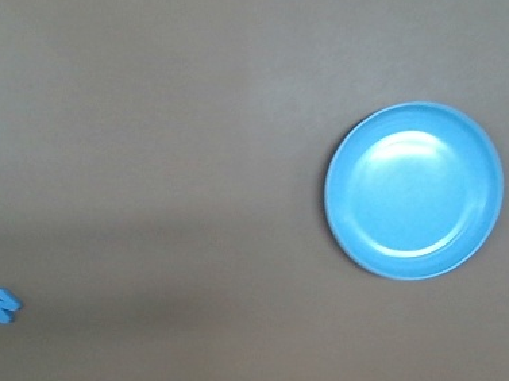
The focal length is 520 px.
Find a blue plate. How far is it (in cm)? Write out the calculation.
Location: (416, 191)
Opposite edges: (323, 191), (502, 191)
Span in pixels = 502 - 323 = 179 px
Actual span ≈ 19.9 cm
Distance = focal length * actual span / span in pixels = 520 * 19.9 / 179 = 57.8 cm
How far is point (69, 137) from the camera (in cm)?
58.1
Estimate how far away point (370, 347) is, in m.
0.634
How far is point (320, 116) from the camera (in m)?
0.583
